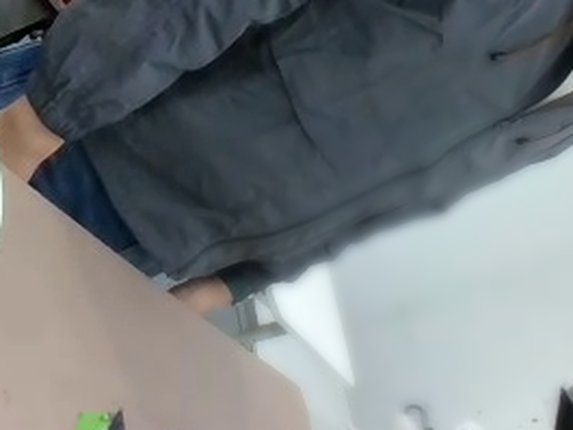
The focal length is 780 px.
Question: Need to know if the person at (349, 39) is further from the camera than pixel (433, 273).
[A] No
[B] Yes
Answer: [A] No

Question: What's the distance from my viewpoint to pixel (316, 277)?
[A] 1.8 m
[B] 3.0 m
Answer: [A] 1.8 m

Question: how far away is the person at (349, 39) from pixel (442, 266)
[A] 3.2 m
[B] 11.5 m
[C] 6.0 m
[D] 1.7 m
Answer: [A] 3.2 m

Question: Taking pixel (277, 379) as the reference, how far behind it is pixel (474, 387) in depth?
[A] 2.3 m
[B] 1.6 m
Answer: [A] 2.3 m

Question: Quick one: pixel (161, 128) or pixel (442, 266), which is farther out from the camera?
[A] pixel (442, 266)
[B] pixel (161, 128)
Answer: [A] pixel (442, 266)

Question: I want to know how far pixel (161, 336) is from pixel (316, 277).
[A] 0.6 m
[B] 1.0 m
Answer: [B] 1.0 m

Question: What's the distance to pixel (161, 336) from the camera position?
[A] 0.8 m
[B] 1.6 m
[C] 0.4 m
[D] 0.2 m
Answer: [A] 0.8 m

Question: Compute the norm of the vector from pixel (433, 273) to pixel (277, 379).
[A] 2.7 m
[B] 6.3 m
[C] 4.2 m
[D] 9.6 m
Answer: [A] 2.7 m

